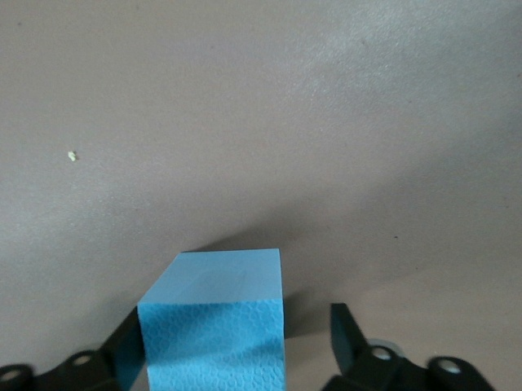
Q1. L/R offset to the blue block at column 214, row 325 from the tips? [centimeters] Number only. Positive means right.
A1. -0.9

